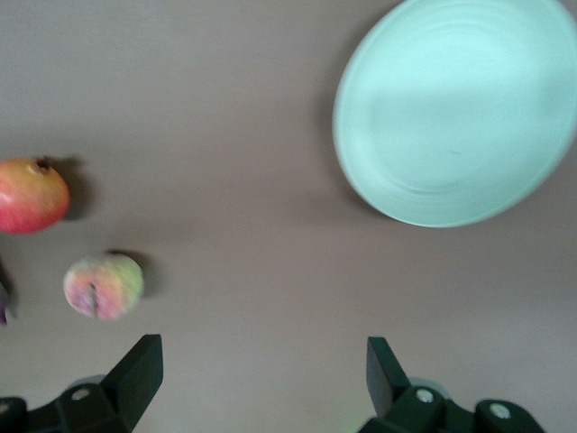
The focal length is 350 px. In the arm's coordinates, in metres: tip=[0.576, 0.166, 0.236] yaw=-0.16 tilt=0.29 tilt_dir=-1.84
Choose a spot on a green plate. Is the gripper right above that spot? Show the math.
Green plate: at (455, 113)
Spot straight below the gripper: (285, 186)
Gap right in the image ≈ 0.172 m
Gap up in the image ≈ 0.077 m
Image right, in the arm's axes = (cos(yaw), sin(yaw)) = (cos(-0.16), sin(-0.16)) = (0.987, -0.159)
Image up, in the arm's axes = (-sin(yaw), cos(yaw)) = (0.159, 0.987)
Move = gap right * image right + gap up * image up = 0.172 * (0.987, -0.159) + 0.077 * (0.159, 0.987) = (0.182, 0.049) m
Goal = tip + move = (0.576, 0.166) + (0.182, 0.049) = (0.758, 0.215) m
Length of the move = sqrt(0.182^2 + 0.049^2) = 0.188 m
Lined up (within 0.02 m)? 0.188 >= 0.02, so no
